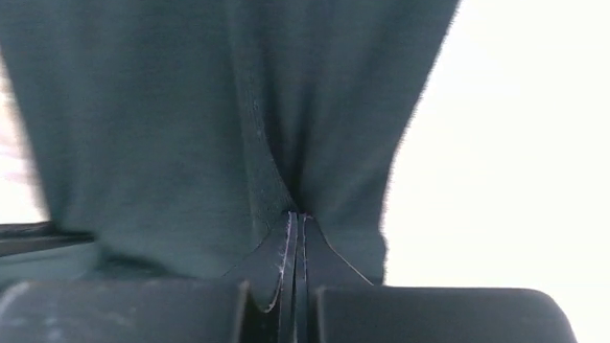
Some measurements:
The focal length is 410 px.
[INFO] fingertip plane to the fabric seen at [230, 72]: 33 mm
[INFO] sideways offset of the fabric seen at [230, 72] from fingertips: 22 mm to the left
